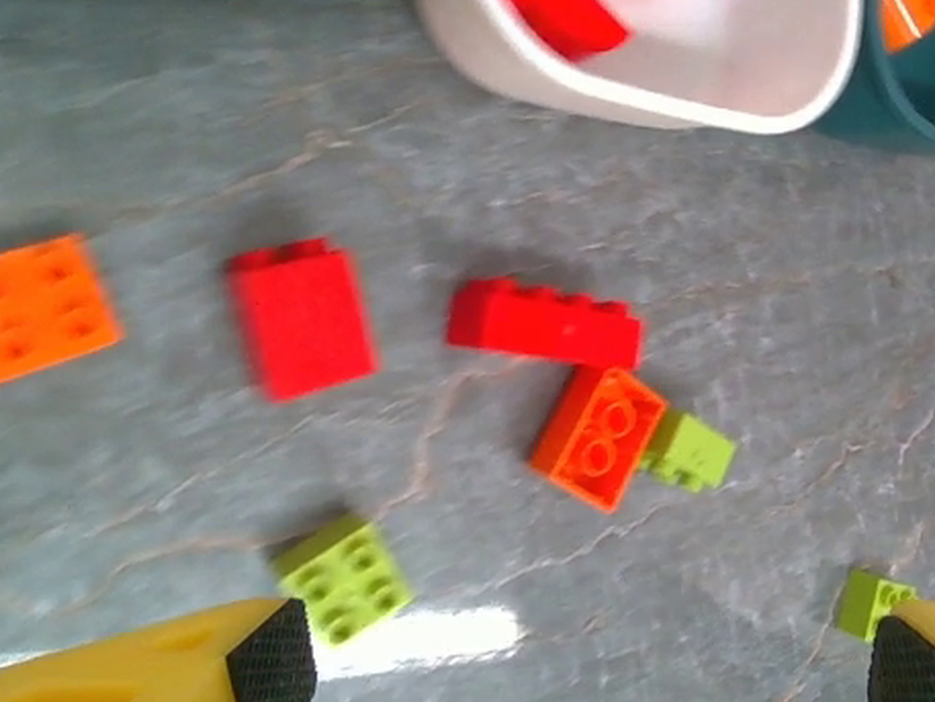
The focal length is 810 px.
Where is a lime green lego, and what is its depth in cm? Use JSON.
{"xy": [348, 582], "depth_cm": 25.3}
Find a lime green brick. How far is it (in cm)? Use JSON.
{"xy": [870, 594], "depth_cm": 40.1}
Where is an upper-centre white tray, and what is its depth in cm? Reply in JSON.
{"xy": [743, 41], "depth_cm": 33.3}
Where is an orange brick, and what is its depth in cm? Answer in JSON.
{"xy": [21, 312], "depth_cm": 21.1}
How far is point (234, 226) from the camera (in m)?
0.247
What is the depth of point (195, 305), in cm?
24.3
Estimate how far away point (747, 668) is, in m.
0.378
